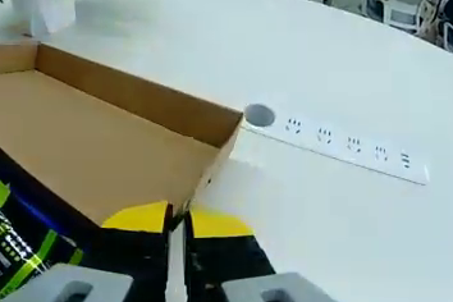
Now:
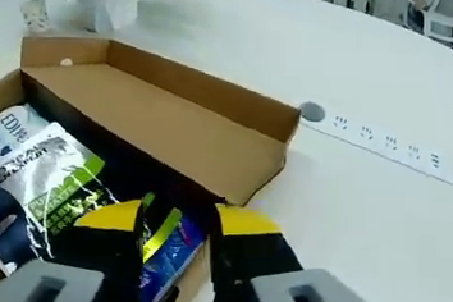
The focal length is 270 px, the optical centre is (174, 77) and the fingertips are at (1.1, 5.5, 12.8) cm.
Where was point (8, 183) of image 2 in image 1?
out of view
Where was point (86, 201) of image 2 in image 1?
out of view
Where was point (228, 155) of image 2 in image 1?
[155, 167]
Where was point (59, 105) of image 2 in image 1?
out of view
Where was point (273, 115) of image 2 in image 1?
[212, 121]
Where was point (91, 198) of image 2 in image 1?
out of view
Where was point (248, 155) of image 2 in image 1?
[180, 166]
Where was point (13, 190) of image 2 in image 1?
out of view
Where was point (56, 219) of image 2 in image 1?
out of view
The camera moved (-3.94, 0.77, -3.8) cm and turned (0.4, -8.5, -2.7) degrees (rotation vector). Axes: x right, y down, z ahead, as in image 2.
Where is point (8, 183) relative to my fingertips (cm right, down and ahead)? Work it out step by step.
In image 1: out of view, so can't triangulate
Depth ≈ 17.9 cm
Right of the camera ≈ -13.7 cm
Down from the camera ≈ 8.7 cm
From the fingertips = (right, down, depth) − fingertips = (-13.7, 8.7, 17.9) − (1.1, 5.5, 12.8) = (-14.8, 3.2, 5.1) cm
Between the fingers? no
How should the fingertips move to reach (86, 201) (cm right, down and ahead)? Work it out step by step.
In image 1: out of view, so can't triangulate
Depth ≈ 17.5 cm
Right of the camera ≈ -6.5 cm
Down from the camera ≈ 9.1 cm
From the fingertips = (right, down, depth) − fingertips = (-6.5, 9.1, 17.5) − (1.1, 5.5, 12.8) = (-7.6, 3.6, 4.7) cm
Between the fingers? no
